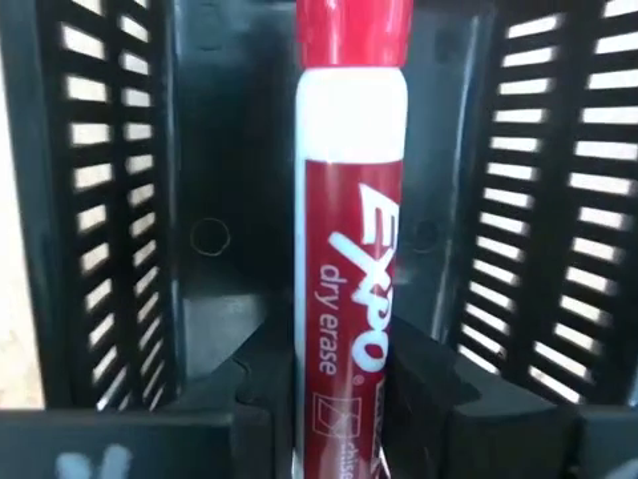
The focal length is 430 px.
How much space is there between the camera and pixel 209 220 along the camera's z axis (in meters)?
0.12

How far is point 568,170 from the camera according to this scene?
10.2 centimetres

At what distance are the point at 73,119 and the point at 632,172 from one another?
0.340 feet

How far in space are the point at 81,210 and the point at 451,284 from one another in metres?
0.11

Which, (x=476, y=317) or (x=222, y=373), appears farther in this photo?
(x=476, y=317)

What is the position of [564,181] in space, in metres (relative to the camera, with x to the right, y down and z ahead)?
(0.056, -0.013, 0.103)

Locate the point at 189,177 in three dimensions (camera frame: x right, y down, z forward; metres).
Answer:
(-0.034, -0.016, 0.111)

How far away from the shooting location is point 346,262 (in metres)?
0.07

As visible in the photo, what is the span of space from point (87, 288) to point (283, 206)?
60 millimetres

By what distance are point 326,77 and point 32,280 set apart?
0.167 ft

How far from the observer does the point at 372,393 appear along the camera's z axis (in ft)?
0.26

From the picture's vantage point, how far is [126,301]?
0.284 feet

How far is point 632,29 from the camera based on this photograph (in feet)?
0.29

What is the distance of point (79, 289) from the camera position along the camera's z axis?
6.7 cm

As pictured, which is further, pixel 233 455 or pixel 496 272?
pixel 496 272

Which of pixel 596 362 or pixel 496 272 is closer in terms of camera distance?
pixel 596 362

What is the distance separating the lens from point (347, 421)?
7.7 centimetres

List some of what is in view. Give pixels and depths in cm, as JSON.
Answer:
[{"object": "red marker", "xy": [351, 266], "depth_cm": 6.8}]
